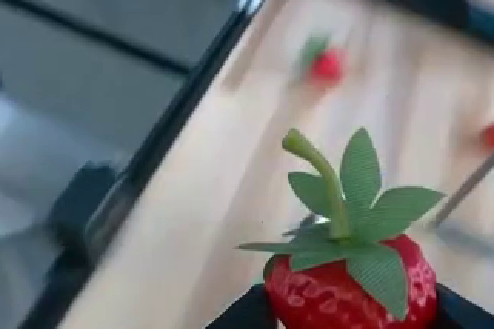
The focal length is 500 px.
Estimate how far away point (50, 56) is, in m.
1.505
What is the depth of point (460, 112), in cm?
53.2
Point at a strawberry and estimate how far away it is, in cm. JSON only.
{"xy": [348, 274], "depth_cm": 9.1}
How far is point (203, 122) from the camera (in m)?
0.425
